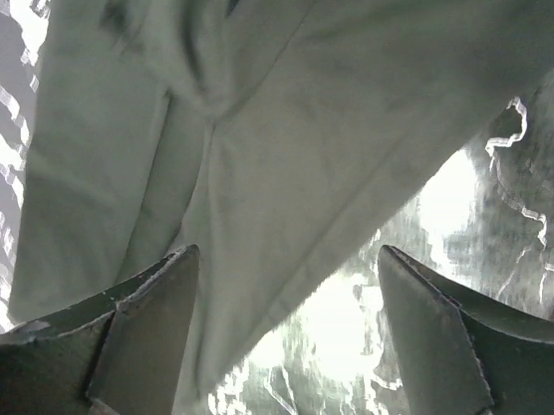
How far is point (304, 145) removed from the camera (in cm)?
22.4

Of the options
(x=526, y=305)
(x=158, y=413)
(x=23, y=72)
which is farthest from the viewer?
(x=23, y=72)

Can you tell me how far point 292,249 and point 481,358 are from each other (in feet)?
0.667

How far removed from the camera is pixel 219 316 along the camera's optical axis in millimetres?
342

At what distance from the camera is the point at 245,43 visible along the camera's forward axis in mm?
203

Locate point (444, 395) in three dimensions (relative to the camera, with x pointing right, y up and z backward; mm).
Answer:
(38, -43, -87)

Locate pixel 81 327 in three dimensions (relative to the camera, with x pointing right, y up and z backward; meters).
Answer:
(-0.038, -0.023, -0.076)

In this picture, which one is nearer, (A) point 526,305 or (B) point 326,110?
(B) point 326,110

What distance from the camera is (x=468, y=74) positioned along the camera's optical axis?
177mm

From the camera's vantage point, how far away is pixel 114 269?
0.351 metres

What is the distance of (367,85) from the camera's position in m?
0.195

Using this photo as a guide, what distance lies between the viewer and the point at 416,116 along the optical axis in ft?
0.639

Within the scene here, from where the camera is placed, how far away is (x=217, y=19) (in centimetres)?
20.1

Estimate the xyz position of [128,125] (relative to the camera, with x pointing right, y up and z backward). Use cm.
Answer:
(-9.7, 5.3, -25.7)

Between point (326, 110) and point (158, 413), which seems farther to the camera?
point (326, 110)

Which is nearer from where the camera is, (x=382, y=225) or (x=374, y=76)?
(x=374, y=76)

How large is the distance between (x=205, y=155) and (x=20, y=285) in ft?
1.012

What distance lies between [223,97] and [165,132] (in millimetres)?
51

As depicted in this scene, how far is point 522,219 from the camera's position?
20.6cm

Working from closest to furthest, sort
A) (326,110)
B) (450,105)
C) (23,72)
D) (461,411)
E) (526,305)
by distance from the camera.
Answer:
(461,411) < (450,105) < (326,110) < (526,305) < (23,72)

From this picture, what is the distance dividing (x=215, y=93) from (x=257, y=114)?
2.7cm

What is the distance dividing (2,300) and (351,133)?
1.514 feet

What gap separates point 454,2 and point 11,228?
40.1 centimetres
